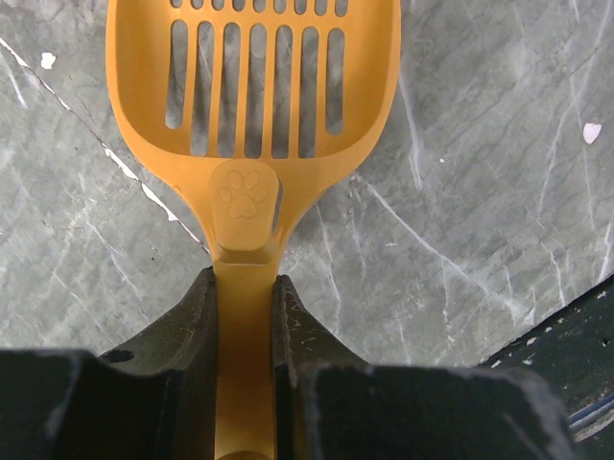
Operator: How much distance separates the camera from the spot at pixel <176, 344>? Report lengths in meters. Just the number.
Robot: 0.081
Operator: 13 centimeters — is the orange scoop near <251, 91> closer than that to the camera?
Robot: nope
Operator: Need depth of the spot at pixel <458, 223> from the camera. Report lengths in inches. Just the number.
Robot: 8.2
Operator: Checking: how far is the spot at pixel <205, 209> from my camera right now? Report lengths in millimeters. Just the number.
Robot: 129
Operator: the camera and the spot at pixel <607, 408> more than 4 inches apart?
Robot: yep
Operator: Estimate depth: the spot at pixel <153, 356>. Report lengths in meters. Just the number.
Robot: 0.074
